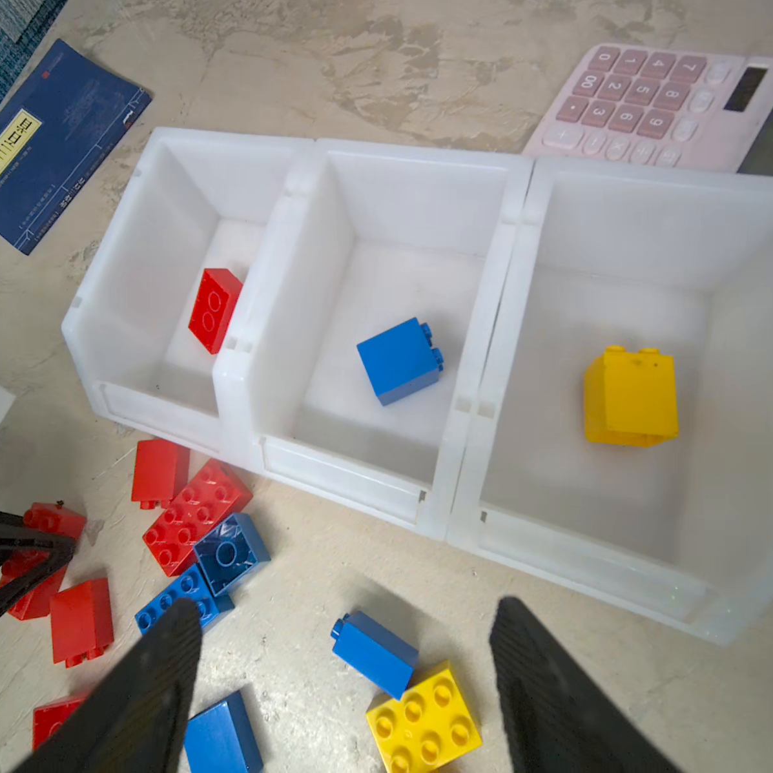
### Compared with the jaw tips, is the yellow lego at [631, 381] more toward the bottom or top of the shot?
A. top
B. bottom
A

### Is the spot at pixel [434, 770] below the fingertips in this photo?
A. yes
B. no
A

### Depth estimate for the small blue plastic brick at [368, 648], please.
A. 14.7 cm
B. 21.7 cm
B

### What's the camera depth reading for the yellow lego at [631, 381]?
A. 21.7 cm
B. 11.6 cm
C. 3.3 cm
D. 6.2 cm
A

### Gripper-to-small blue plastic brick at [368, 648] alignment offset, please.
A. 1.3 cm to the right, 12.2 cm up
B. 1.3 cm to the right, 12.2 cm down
B

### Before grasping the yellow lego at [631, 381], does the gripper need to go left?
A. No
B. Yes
A

